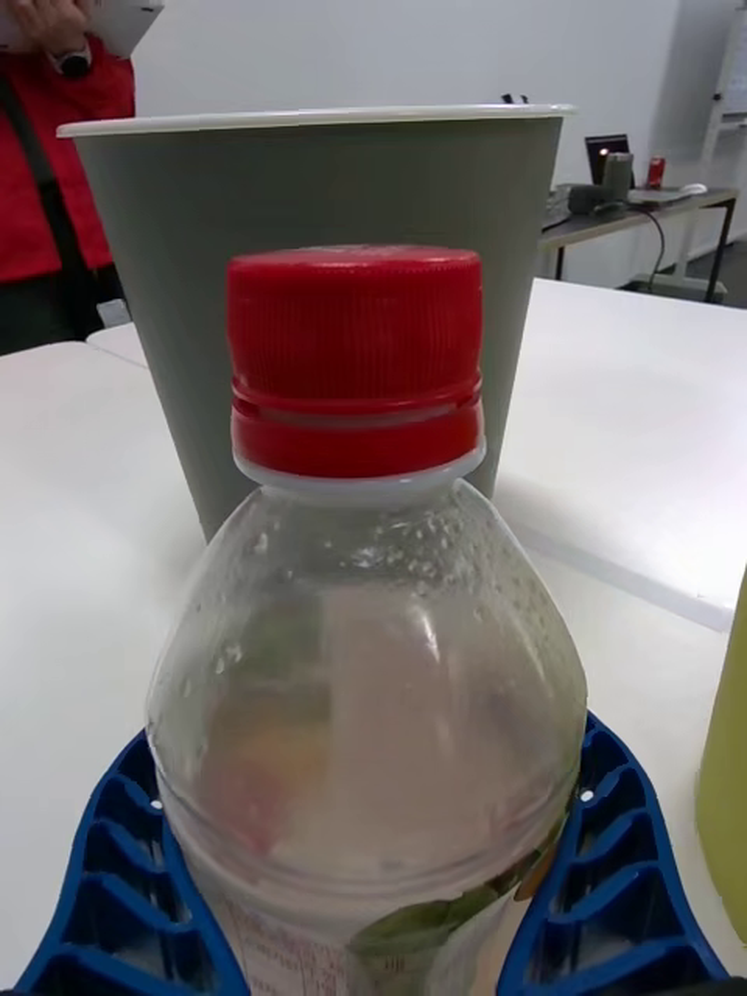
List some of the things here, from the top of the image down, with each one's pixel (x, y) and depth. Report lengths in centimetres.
red can: [655, 173]; 260.1 cm
gray paper cup: [176, 199]; 19.0 cm

